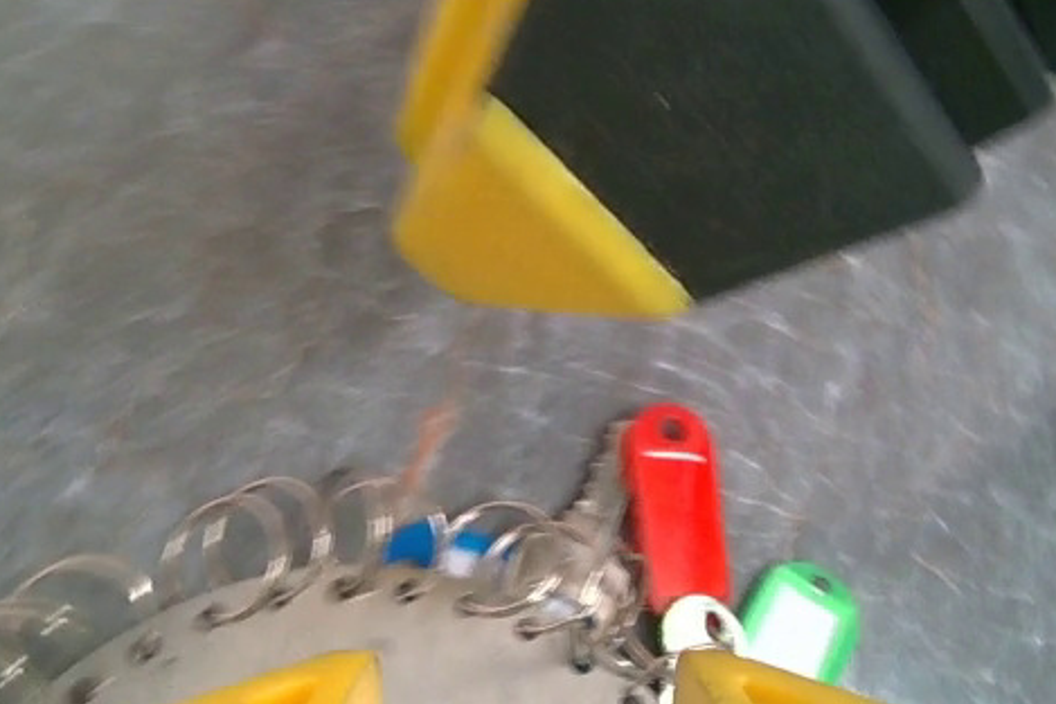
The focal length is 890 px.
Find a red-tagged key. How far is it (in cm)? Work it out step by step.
Position in the image: (669, 462)
Endpoints: (661, 403), (686, 595)
Size in pixels = √((686 - 661)² + (595 - 403)²) = 194 px
Actual size ≈ 4.1 cm
Distance = focal length × actual size / size in pixels = 890 × 4.1 / 194 = 18.8 cm
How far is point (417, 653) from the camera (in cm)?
15.8
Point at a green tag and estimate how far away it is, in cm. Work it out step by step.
Position in the image: (800, 615)
Endpoints: (748, 601), (858, 635)
Size in pixels = √((858 - 748)² + (635 - 601)²) = 115 px
Actual size ≈ 2.4 cm
Distance = focal length × actual size / size in pixels = 890 × 2.4 / 115 = 18.6 cm
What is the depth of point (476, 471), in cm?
18.3
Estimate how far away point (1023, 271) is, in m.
0.26
